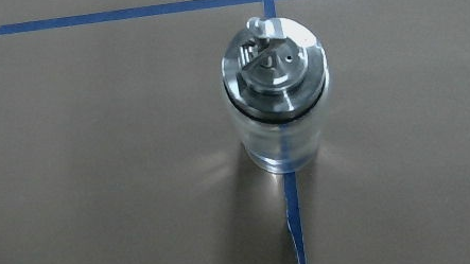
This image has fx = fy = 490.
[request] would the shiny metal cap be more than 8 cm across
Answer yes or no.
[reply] No
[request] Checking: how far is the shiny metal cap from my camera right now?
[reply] Around 23.4 cm
